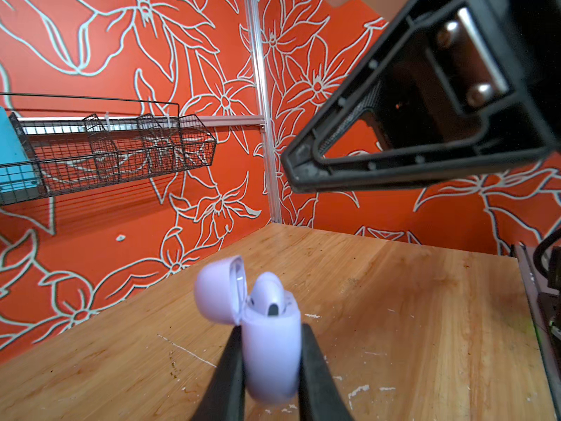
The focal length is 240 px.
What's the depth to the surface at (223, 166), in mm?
about 812 mm

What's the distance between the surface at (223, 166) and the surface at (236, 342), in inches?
about 30.7 in

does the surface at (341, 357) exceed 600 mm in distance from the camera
no

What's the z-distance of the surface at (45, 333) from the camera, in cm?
about 48.0 cm

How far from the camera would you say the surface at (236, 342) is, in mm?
about 79 mm

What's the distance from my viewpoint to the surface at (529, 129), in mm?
about 73 mm

